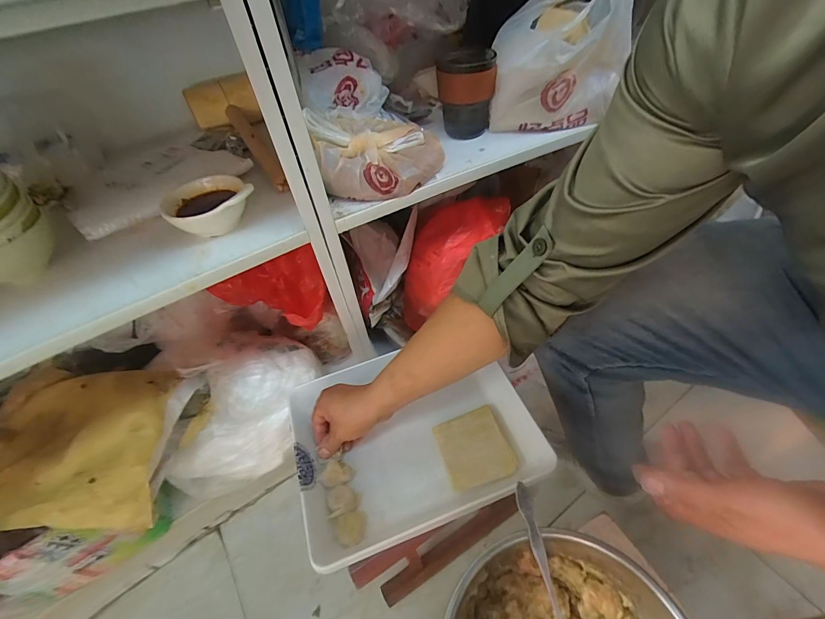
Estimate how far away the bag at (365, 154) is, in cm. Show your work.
Opposite edges: (312, 146), (444, 159)
Real size ≈ 18.6 cm
Size in pixels = √((444 - 312)² + (159 - 146)²) = 133 px
Focal length ≈ 370 px
Distance from the camera = focal length · real size / size in pixels = 370 · 18.6 / 133 = 51.7 cm
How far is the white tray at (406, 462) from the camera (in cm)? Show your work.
Opposite edges: (309, 561), (556, 454)
Real size ≈ 38.3 cm
Size in pixels = √((556 - 309)² + (561 - 454)²) = 269 px
Distance from the camera = focal length · real size / size in pixels = 370 · 38.3 / 269 = 52.7 cm
